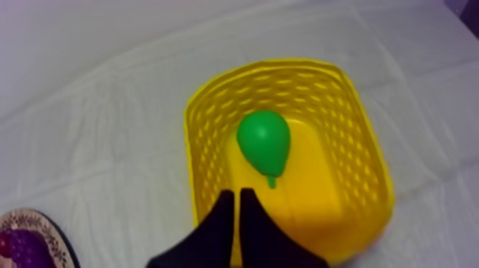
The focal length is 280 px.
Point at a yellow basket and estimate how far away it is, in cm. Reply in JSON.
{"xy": [328, 204], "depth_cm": 32.1}
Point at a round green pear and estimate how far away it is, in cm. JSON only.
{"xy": [263, 136], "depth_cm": 29.9}
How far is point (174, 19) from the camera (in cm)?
47.5
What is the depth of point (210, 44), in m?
0.468
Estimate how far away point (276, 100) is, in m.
0.352
